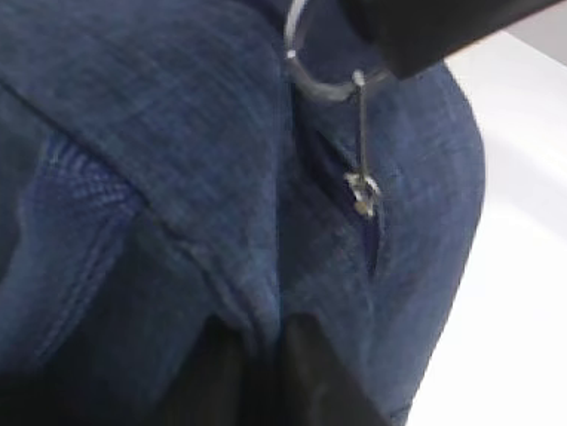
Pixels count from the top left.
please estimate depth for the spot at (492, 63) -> About 25.0 in from the camera.
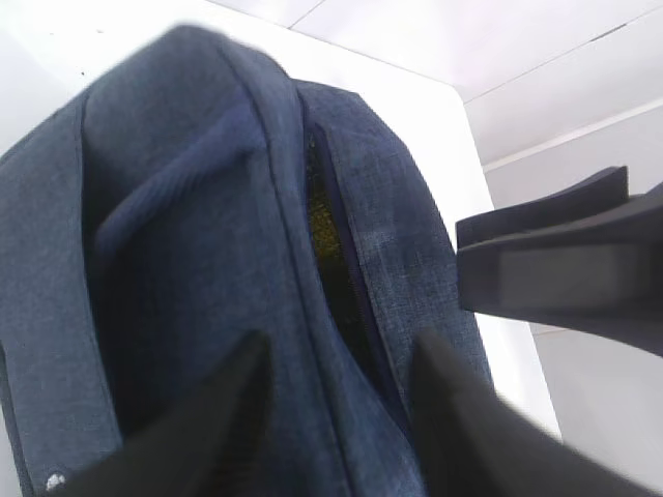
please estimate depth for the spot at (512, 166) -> About 43.6 in from the camera.
